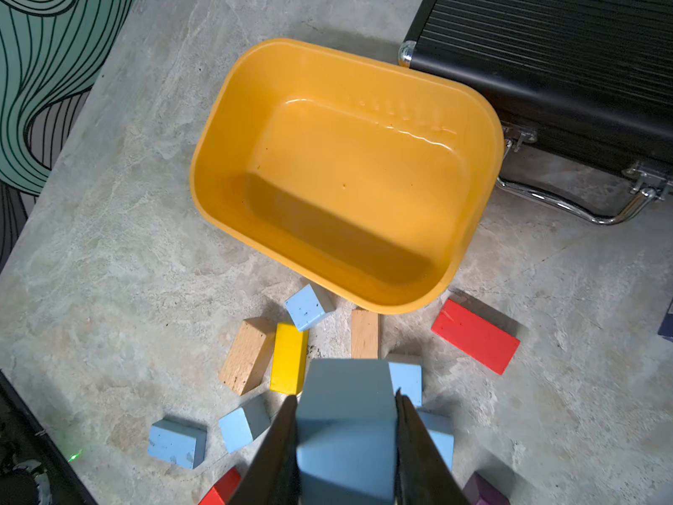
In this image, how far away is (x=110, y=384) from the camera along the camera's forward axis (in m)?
0.350

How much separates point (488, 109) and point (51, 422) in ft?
1.905

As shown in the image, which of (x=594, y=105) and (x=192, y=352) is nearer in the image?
(x=594, y=105)

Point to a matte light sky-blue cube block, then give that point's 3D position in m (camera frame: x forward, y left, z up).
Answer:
[347, 441], at (0.075, -0.003, -0.046)

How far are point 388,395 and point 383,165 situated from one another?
0.221m

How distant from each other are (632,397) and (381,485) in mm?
245

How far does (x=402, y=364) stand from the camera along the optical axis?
22.5cm

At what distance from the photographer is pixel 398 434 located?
0.079m

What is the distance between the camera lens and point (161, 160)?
1.189 feet

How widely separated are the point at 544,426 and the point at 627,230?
155 mm

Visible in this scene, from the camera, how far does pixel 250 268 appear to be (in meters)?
0.309

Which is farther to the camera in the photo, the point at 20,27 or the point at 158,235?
the point at 20,27

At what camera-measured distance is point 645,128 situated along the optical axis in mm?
165

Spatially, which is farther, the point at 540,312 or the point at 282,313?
the point at 282,313

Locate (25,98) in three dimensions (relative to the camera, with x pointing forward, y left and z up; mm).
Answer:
(416, 448, 207)

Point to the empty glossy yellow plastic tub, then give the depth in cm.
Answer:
[198, 183], 26.0 cm

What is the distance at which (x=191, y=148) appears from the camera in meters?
0.350

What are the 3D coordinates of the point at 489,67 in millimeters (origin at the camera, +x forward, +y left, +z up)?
(191, -105, 119)

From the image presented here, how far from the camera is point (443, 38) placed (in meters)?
0.202
